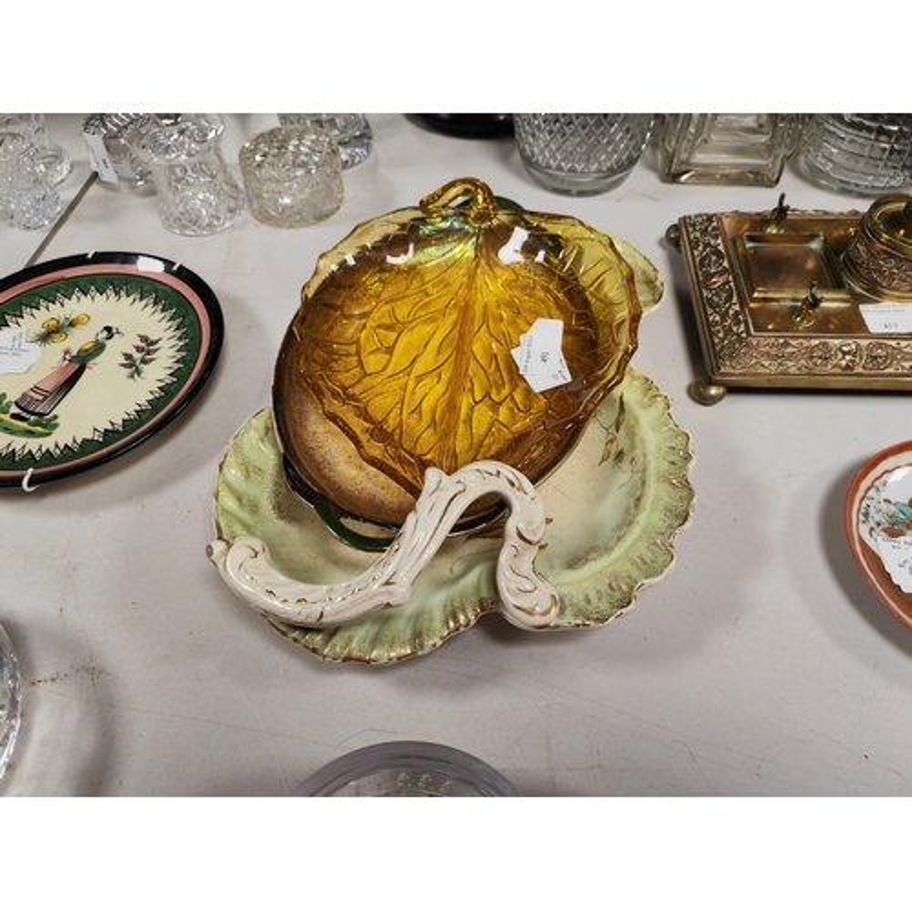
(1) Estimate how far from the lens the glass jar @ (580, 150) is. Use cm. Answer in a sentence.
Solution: In this image, the depth of the glass jar @ (580, 150) is roughly 74.3 centimeters.
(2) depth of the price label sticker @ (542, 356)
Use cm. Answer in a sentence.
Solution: In camera coordinates, the price label sticker @ (542, 356) has a depth of 52.4 centimeters.
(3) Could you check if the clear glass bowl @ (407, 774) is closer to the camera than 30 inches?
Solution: yes
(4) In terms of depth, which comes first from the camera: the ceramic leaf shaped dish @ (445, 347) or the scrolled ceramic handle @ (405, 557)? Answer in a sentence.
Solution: Looking at the ceramic leaf shaped dish @ (445, 347) and the scrolled ceramic handle @ (405, 557), the camera sits closer to the scrolled ceramic handle.
